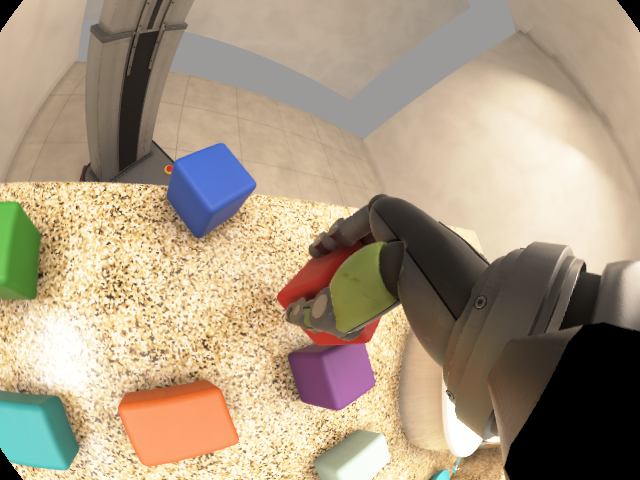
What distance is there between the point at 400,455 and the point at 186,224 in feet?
1.464

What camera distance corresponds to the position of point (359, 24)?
2.014 meters

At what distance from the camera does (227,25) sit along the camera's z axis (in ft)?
5.440

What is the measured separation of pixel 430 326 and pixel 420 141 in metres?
2.649

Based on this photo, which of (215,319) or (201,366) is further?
(215,319)

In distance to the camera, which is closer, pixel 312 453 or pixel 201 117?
pixel 312 453

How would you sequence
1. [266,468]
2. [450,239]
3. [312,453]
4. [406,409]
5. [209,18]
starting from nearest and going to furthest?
[450,239] → [266,468] → [312,453] → [406,409] → [209,18]

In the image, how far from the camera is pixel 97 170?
0.518m

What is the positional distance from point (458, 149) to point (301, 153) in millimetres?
1562

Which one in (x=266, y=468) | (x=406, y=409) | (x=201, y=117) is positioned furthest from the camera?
(x=201, y=117)

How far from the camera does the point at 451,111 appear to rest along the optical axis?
6.233 feet

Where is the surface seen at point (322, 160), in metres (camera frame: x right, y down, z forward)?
(0.023, -0.730, 2.029)

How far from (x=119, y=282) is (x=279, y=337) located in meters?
0.163

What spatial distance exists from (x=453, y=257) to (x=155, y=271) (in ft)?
0.698

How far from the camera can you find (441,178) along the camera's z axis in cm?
206.9

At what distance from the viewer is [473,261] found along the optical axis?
2.52 inches

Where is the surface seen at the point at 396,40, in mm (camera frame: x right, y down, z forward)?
(1098, -2864, 2294)

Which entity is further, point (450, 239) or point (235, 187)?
point (235, 187)

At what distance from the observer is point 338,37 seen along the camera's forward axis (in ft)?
7.180

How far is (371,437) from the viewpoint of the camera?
0.623ft

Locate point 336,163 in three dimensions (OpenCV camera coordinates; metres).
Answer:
(0.162, -0.750, 2.168)

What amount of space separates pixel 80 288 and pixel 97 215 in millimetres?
68

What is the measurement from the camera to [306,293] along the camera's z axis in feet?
0.481
